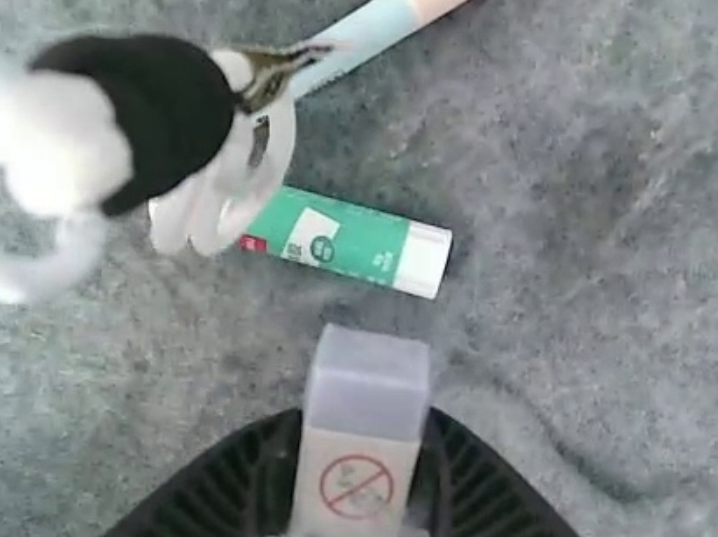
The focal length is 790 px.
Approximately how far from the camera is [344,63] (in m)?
0.214

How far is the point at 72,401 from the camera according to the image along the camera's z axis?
0.251 meters

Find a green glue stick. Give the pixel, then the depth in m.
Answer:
(342,240), 0.215 m

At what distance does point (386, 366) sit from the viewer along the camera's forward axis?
115 mm

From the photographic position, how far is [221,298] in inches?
9.38

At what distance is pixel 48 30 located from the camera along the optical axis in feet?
0.750

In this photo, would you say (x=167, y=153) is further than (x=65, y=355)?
No

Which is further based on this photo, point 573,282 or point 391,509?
point 573,282

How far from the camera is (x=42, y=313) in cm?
24.6

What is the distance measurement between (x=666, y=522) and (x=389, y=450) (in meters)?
0.159

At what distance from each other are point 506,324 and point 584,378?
2.8 cm

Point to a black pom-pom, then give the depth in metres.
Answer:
(154,100), 0.121 metres

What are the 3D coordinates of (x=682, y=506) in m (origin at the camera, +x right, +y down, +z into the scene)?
(0.099, 0.073, 0.234)

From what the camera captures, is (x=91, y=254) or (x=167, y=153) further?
(x=91, y=254)

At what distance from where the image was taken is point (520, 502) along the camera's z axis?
107 mm

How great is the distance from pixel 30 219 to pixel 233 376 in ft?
0.248

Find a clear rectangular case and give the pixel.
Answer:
[342,530]

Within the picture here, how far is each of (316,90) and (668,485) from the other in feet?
0.514

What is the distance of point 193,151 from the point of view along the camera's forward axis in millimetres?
131

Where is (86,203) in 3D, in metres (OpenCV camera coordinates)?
(-0.038, -0.009, 0.113)
